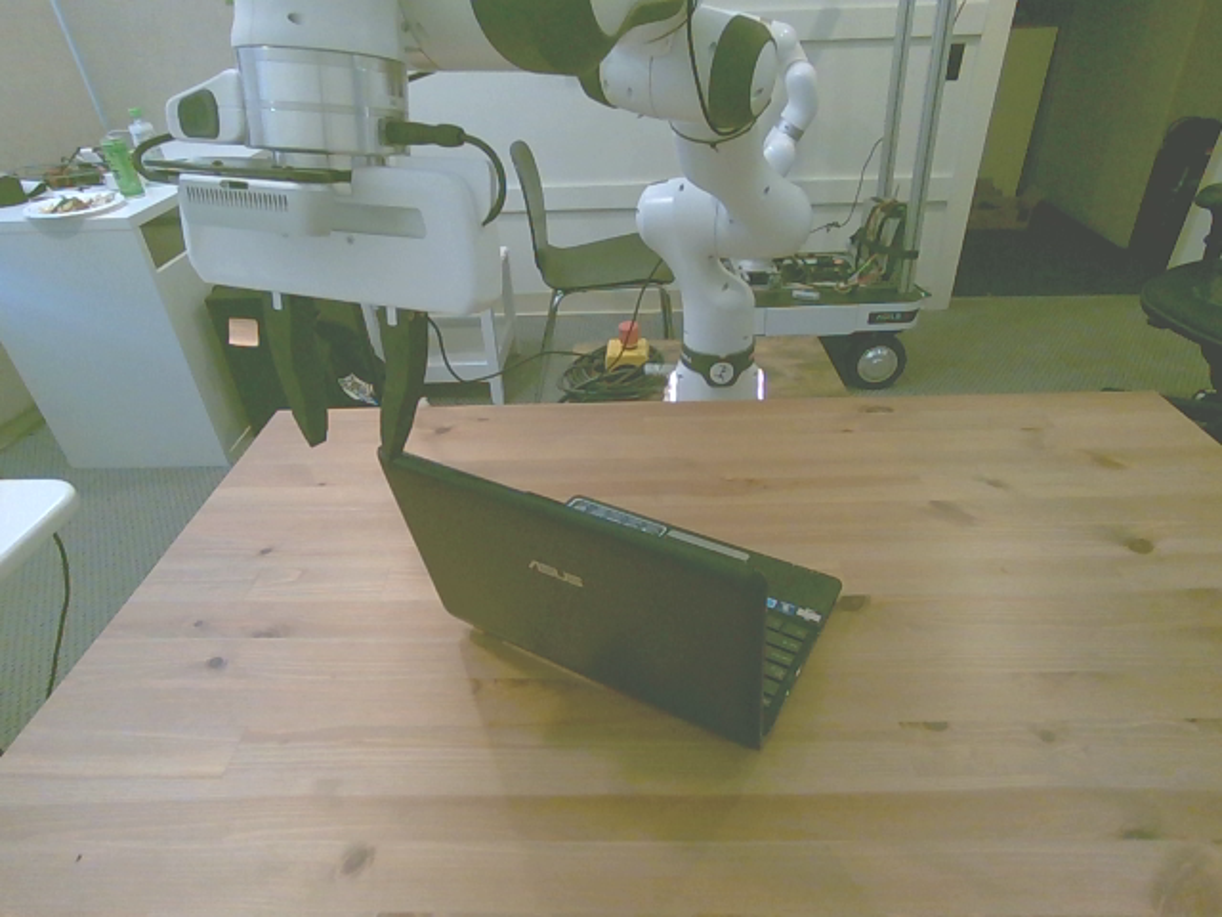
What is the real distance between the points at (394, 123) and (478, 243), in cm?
7.8
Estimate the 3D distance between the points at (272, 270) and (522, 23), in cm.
19.6
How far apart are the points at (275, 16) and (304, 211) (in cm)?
9.5
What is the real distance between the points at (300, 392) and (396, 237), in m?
0.133
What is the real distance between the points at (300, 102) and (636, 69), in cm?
47.2
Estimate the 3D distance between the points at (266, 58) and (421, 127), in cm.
7.6
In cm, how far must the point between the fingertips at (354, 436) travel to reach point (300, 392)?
4.2
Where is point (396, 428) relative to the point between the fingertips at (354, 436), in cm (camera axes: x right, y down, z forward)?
3.5, -0.4, -2.8
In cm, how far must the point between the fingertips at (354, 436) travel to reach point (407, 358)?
7.8
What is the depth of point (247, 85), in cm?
37.0
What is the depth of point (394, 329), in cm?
42.6
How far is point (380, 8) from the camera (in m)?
0.376
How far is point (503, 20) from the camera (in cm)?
39.3
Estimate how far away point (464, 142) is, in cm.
38.2
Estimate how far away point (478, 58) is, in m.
0.430
